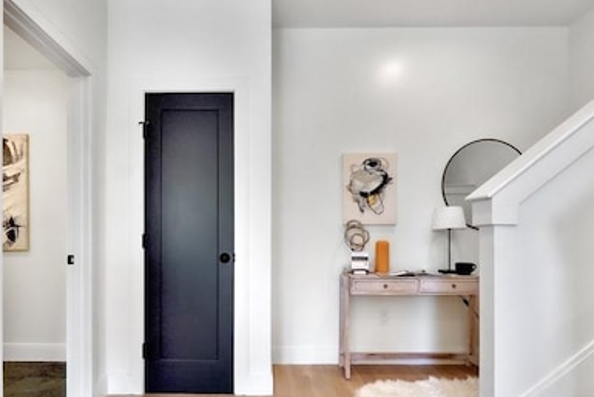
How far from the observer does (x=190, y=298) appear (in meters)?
3.01

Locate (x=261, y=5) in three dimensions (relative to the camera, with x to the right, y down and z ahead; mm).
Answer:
(-268, -1359, 3210)

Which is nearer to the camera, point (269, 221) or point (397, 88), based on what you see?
point (269, 221)

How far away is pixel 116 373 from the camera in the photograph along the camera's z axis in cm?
291

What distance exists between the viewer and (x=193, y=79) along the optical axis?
312 centimetres

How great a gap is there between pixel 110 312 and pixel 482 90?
143 inches

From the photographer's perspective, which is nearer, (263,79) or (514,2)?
(263,79)

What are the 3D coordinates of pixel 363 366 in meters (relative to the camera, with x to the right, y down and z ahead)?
(0.55, 1.45, 3.73)

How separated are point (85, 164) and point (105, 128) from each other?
404mm

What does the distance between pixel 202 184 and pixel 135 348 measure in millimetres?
1241

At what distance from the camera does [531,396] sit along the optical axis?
6.05 ft

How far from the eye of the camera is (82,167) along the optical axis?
275 cm

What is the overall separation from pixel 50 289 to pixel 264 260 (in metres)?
2.26

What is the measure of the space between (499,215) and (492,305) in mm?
370

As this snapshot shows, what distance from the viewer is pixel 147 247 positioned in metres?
3.02

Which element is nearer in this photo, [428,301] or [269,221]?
[269,221]

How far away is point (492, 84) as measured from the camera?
4149 mm

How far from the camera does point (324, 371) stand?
356cm

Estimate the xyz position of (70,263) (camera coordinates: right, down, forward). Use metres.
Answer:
(-1.46, 0.42, 2.68)

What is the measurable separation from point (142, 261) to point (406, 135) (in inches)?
98.5

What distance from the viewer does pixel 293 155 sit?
155 inches
